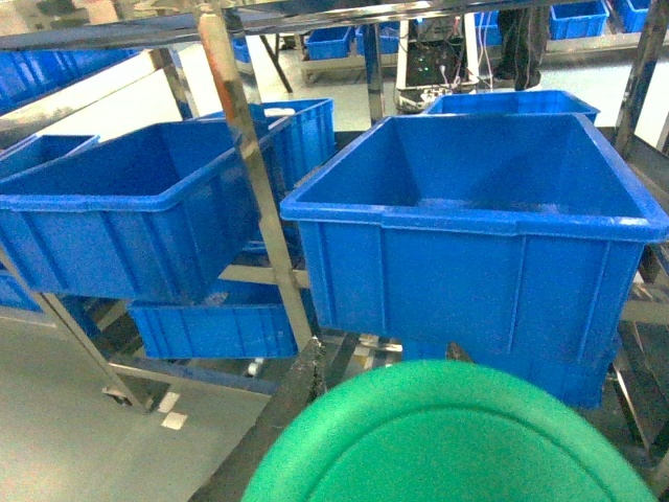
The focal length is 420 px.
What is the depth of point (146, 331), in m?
1.064
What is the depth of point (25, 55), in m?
1.003
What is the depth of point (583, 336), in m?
0.412
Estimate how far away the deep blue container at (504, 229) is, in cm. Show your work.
True span ≈ 34.2 cm
Opposite edges: (283, 201), (642, 247)
Span in the image = sqrt((642 - 283)^2 + (247 - 201)^2) = 362 px
Distance = focal length * true span / span in the image = 420 * 34.2 / 362 = 39.7 cm
